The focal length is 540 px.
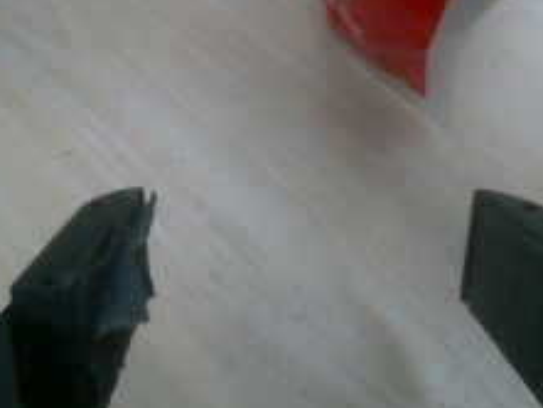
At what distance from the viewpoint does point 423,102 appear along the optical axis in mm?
170

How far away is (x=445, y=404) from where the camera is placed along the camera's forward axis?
0.128m

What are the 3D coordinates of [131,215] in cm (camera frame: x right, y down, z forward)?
(-2.3, 0.2, 8.9)

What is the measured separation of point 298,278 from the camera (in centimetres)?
14.1

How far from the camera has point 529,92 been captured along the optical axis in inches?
6.83

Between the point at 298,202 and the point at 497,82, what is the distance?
0.081 m

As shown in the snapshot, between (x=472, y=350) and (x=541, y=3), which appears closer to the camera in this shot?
(x=472, y=350)

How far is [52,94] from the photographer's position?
0.539 ft

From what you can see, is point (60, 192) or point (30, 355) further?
point (60, 192)

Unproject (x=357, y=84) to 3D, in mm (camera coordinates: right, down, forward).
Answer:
(28, -38, 172)

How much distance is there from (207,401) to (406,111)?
10.3 cm

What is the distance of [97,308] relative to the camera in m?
0.074

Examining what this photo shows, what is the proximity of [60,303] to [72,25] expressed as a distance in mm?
141

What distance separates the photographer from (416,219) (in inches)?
5.93

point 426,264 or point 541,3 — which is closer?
point 426,264

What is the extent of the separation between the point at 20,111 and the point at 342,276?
10.8cm

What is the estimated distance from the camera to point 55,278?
2.66 inches

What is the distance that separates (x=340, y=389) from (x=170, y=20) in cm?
12.9

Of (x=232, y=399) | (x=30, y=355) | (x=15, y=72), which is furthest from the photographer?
(x=15, y=72)

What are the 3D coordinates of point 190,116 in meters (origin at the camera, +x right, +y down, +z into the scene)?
(-0.025, -0.027, 0.163)

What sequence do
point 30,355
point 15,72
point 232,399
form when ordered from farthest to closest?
point 15,72
point 232,399
point 30,355

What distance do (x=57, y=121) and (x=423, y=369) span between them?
0.124 metres

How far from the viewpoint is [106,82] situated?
167mm
